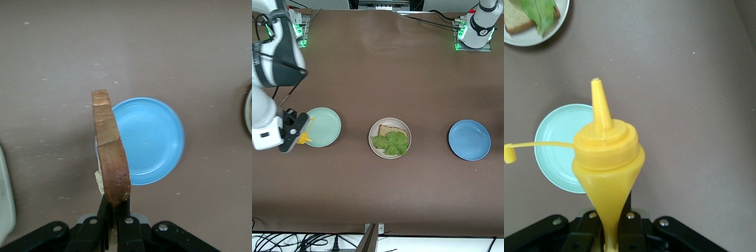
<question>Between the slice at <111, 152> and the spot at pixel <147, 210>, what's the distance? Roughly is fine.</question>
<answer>0.42 m.</answer>
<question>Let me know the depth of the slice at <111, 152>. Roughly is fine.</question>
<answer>0.14 m.</answer>
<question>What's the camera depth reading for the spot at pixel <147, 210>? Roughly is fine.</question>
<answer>0.50 m.</answer>
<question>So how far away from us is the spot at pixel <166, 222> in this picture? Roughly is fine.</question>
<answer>0.11 m.</answer>
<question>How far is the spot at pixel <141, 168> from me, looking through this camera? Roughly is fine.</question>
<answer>0.48 m.</answer>
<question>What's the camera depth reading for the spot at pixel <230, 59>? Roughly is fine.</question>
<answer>0.50 m.</answer>
